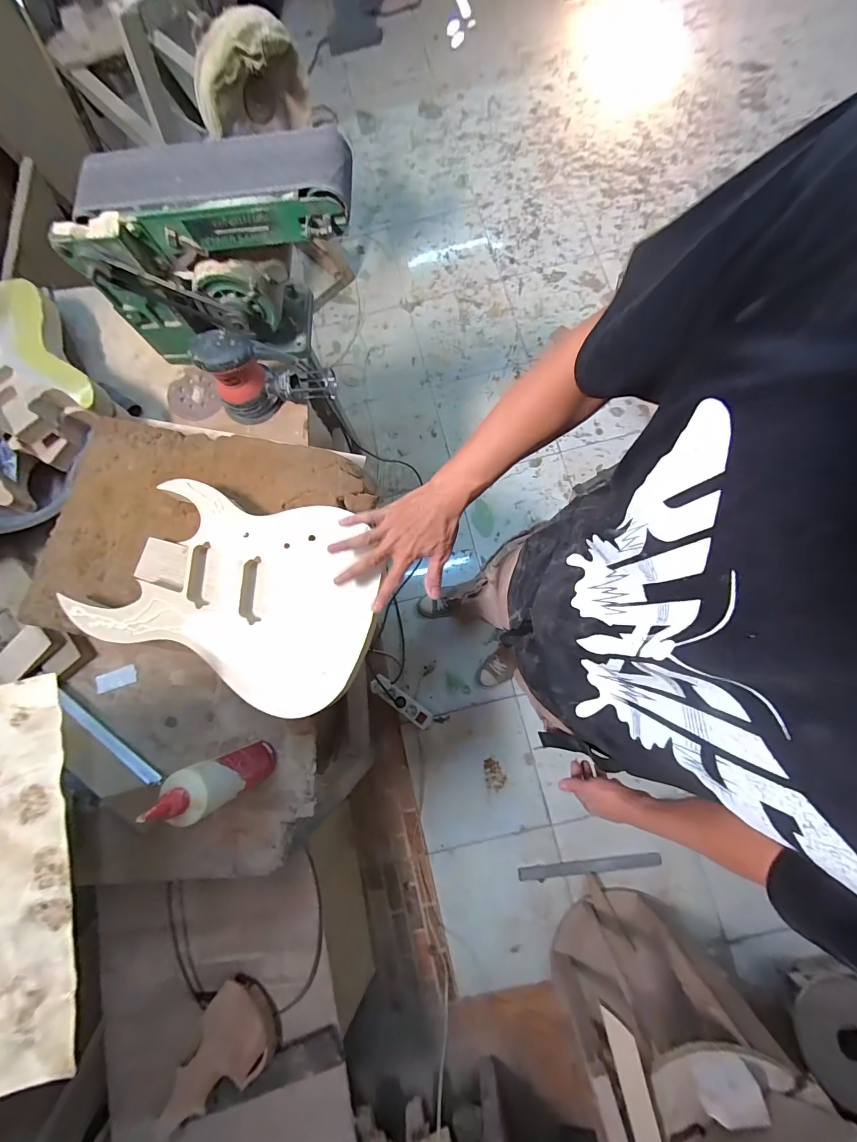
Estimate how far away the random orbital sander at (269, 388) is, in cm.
73.9
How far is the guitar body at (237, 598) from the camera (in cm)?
58.3
